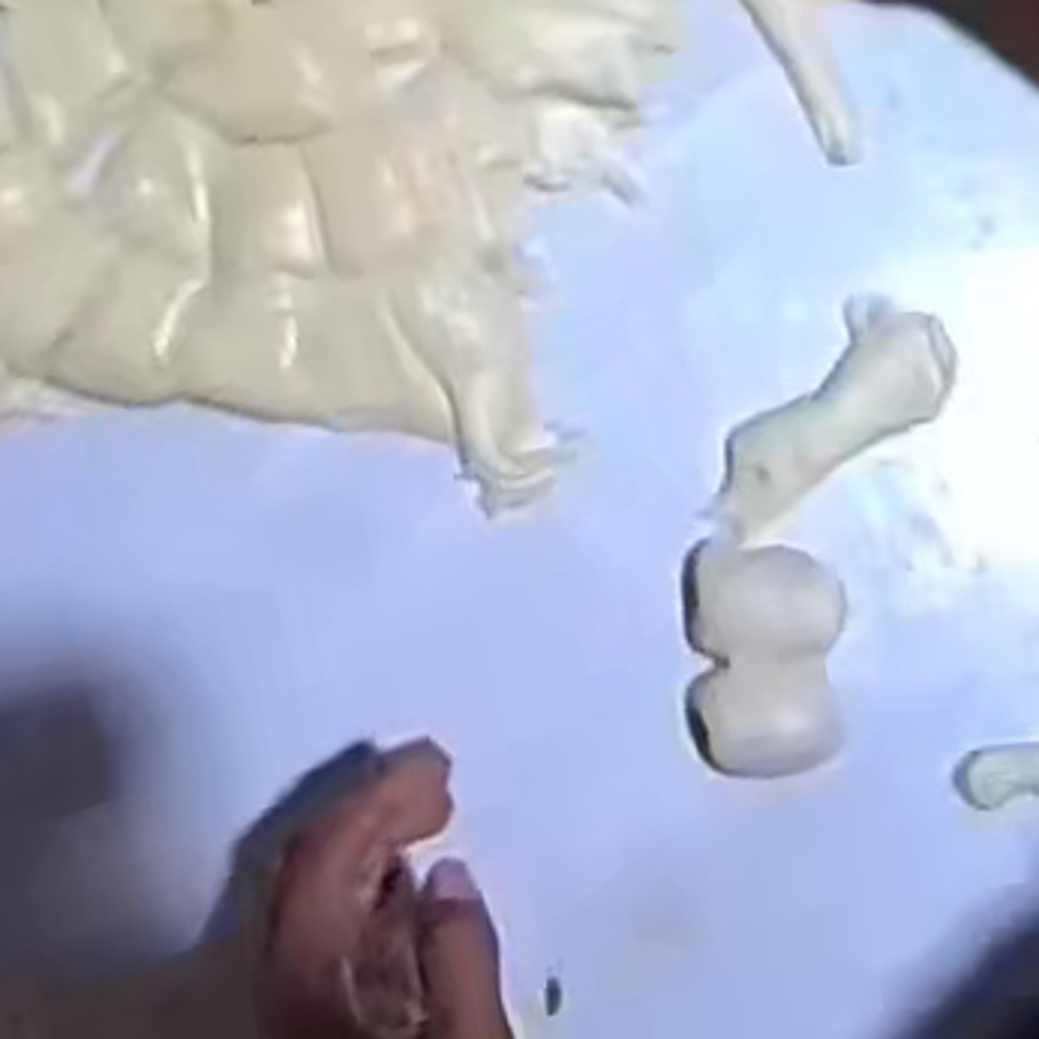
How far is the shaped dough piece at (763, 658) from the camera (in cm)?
58.8
